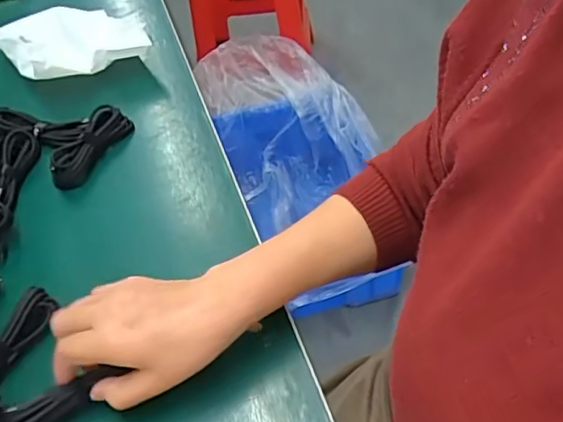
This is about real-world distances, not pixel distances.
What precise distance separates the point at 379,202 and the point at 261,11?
1963 mm

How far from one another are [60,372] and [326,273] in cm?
20.6

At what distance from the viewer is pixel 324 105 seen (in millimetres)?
1507

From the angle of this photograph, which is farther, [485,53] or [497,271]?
[485,53]

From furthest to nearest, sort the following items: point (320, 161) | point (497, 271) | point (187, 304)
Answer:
point (320, 161)
point (187, 304)
point (497, 271)

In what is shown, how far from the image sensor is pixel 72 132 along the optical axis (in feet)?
2.026

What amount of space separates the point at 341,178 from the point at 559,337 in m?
1.398

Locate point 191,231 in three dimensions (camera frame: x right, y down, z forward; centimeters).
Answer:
(-8.9, 2.0, 55.2)

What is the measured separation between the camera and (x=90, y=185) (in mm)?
581

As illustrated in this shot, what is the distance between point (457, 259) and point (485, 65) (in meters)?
0.101

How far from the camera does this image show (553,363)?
20.9 cm

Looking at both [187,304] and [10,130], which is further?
[10,130]

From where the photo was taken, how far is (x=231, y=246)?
552 mm

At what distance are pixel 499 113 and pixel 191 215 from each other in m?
0.359

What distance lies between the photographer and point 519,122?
0.246m

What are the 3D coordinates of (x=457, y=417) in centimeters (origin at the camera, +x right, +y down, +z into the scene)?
(7.6, 8.9, 23.8)

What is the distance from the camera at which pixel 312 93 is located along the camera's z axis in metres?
1.501

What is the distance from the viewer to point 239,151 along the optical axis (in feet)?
5.137

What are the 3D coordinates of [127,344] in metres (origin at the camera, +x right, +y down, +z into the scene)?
(-0.102, 0.088, 0.369)

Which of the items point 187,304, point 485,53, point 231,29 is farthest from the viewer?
point 231,29

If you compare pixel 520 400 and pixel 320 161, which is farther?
pixel 320 161

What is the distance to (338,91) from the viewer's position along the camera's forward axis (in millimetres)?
1487

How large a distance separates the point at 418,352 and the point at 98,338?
0.707ft
